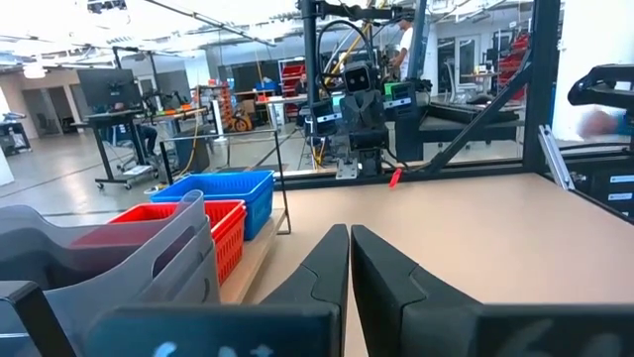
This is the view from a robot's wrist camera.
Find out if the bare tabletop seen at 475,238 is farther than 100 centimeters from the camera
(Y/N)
N
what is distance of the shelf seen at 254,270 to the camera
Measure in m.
Looks like 0.391 meters.
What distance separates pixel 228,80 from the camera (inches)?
It's roughly 157.1 inches from the lens.
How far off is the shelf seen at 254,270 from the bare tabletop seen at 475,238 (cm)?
Straight line: 31.2 centimeters.
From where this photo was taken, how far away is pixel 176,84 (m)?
Pixel 176,84 sits about 4.053 meters away.
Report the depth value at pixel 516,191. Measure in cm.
Approximately 61.3 centimeters.
